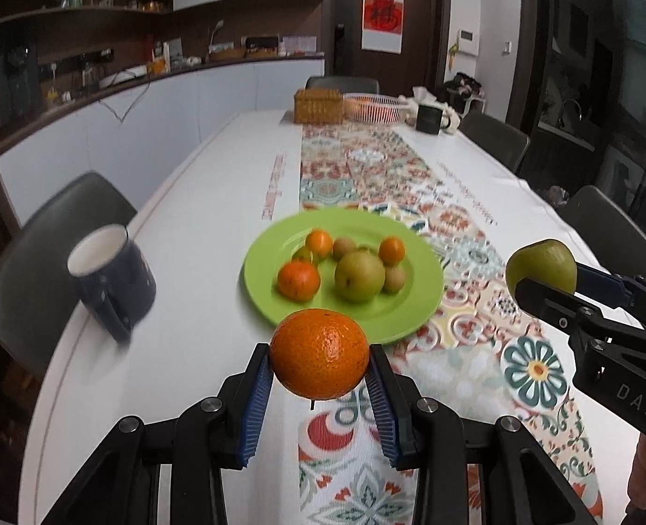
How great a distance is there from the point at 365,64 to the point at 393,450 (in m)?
2.55

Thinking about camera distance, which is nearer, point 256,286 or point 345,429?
point 345,429

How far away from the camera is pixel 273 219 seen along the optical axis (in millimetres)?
416

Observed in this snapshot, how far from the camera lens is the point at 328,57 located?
1757mm

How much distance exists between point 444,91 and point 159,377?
2517 mm

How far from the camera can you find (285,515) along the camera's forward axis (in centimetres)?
14.0

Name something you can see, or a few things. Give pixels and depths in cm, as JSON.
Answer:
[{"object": "white table", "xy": [192, 223], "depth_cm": 40.9}, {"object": "dark mug", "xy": [110, 279], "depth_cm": 21.7}, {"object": "orange mandarin", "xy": [320, 354], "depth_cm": 9.8}, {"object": "green plate", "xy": [275, 307], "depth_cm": 26.6}, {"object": "runner", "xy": [369, 172], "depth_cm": 55.5}]

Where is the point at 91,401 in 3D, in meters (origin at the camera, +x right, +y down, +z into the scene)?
(-0.226, 0.132, 0.185)

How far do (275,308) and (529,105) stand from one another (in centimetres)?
215.0

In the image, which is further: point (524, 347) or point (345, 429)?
point (524, 347)

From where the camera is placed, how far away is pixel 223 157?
63.2cm

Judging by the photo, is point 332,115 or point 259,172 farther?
point 332,115

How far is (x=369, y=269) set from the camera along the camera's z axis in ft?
0.88

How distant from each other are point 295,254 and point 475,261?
243 mm

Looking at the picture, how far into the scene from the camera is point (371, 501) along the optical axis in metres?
0.15

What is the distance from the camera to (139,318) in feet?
0.86

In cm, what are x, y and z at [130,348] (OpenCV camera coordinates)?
(-20.1, 8.6, 23.9)

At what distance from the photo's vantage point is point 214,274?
32.4 cm
